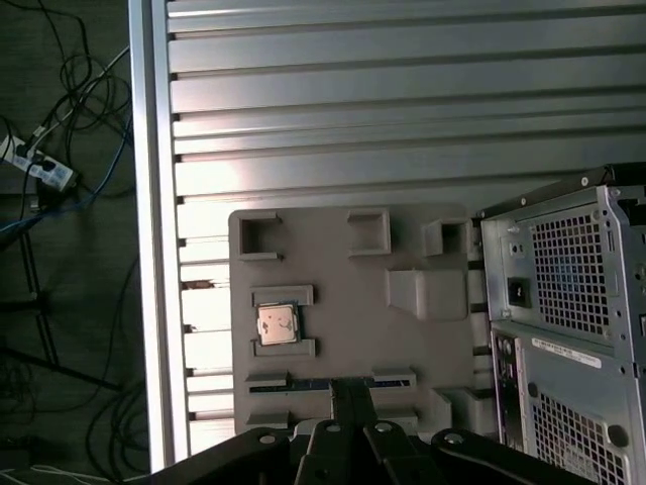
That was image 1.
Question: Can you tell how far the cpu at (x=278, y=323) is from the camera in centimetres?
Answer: Depth: 34.8 centimetres.

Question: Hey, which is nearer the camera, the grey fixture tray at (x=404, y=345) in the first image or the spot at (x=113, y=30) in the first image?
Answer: The grey fixture tray at (x=404, y=345) in the first image is the nearer one.

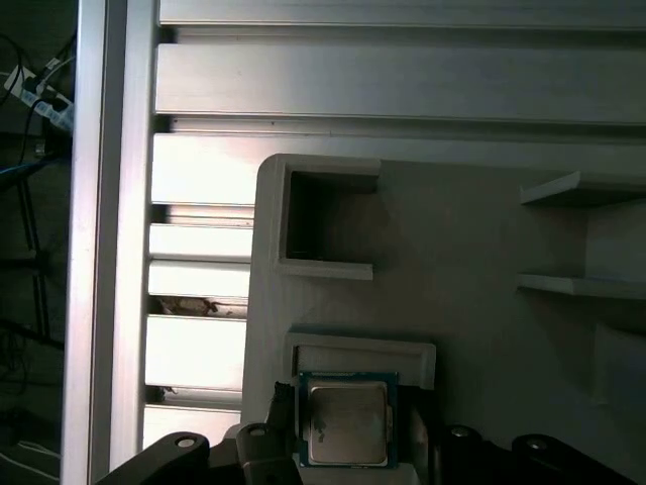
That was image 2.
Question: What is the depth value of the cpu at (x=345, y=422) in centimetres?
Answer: Close to 14.2 centimetres.

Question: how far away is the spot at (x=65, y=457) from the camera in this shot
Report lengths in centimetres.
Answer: 17.4 centimetres from the camera.

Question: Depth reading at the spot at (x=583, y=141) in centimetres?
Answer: It's roughly 16.7 centimetres from the lens.

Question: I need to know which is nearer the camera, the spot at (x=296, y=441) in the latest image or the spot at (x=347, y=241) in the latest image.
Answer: The spot at (x=296, y=441) in the latest image.

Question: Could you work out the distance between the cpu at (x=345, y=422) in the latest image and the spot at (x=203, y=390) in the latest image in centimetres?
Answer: Around 6.9 centimetres.

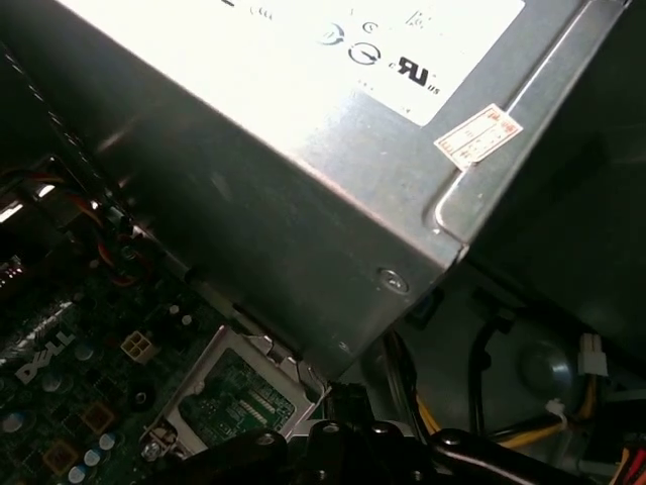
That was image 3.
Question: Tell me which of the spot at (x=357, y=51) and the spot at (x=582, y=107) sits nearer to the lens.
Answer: The spot at (x=357, y=51) sits closer.

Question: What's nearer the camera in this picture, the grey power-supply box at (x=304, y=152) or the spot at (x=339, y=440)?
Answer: Should be the grey power-supply box at (x=304, y=152).

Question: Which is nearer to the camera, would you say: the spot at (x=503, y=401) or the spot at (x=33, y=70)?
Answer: That would be the spot at (x=33, y=70).

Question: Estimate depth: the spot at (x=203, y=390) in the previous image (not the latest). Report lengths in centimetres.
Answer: Depth: 17.5 centimetres.

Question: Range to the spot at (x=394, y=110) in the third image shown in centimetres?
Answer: Close to 6.6 centimetres.

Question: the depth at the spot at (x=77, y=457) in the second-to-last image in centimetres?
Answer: 17.4 centimetres from the camera.

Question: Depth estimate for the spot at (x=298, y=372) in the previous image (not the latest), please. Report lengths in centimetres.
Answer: 15.5 centimetres or so.

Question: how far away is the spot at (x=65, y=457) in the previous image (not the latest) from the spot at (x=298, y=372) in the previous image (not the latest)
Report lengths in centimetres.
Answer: About 11.5 centimetres apart.

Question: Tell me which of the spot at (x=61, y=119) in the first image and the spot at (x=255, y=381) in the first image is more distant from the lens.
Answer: Farther: the spot at (x=61, y=119) in the first image

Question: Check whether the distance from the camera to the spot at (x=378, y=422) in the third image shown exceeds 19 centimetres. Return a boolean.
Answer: False

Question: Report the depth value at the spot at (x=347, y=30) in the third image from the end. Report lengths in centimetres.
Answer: The camera is 38.4 centimetres from the spot at (x=347, y=30) in the third image from the end.

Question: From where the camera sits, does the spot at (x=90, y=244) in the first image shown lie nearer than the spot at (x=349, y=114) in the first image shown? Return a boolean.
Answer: False

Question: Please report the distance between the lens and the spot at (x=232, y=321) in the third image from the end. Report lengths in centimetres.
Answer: 36.1 centimetres, roughly.

